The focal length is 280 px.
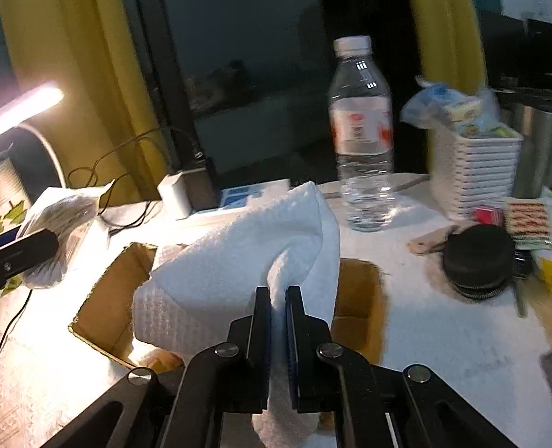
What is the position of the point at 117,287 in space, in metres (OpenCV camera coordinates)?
(-0.171, 0.069, 0.267)

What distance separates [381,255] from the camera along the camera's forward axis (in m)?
0.30

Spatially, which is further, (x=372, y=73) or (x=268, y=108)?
(x=268, y=108)

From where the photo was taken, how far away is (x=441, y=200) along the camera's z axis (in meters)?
0.34

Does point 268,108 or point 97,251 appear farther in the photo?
point 268,108

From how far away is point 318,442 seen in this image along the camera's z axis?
160 mm

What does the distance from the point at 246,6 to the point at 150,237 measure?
26.58 inches

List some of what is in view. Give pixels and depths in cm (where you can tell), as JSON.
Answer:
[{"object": "water bottle", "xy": [361, 140]}, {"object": "white waffle towel", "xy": [244, 269], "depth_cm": 12.8}]

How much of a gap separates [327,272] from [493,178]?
0.29 meters

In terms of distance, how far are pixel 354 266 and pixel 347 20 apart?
0.89 meters

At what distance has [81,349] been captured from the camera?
252 mm

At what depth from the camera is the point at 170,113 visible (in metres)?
0.70

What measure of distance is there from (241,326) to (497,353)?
0.23 metres

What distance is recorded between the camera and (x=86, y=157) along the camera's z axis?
49.5 cm

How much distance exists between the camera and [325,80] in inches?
32.85

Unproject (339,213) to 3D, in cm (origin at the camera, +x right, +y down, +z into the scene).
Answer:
(8.6, -1.4, 38.0)

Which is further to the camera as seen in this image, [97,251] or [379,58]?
[379,58]

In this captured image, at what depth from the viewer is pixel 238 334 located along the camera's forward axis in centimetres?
8.9
